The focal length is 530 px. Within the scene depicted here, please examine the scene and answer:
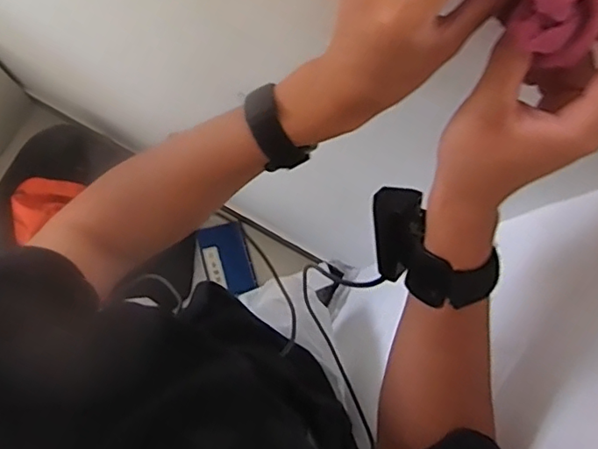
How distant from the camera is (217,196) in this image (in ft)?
1.25

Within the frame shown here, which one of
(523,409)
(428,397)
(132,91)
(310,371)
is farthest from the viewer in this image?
(132,91)

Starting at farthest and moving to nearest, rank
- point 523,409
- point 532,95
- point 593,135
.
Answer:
point 523,409 → point 532,95 → point 593,135

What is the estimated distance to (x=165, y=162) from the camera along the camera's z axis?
0.36 m

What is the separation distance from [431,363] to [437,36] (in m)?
0.22

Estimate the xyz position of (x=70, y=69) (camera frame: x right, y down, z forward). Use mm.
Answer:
(-567, -384, 1225)

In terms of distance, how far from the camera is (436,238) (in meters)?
0.36

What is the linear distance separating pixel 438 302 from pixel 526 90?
5.69 inches

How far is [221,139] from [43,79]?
1.14 m

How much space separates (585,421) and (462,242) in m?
0.15

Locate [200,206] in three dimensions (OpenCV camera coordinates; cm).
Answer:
(-7.3, -1.4, 38.2)

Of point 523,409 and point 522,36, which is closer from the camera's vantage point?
point 522,36

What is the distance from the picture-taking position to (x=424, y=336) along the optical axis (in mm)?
401

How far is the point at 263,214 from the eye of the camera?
4.787 feet

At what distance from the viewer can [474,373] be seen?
40.0 centimetres

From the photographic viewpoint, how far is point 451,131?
0.33 meters

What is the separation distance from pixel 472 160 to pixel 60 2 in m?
1.12

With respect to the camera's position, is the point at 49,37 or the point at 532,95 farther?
the point at 49,37

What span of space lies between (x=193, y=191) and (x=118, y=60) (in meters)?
0.99

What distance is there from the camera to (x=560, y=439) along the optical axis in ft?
1.33

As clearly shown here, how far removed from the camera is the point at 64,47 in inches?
46.57

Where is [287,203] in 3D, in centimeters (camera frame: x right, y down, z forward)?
(-3.9, -5.9, 144.3)

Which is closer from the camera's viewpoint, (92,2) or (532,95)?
(532,95)
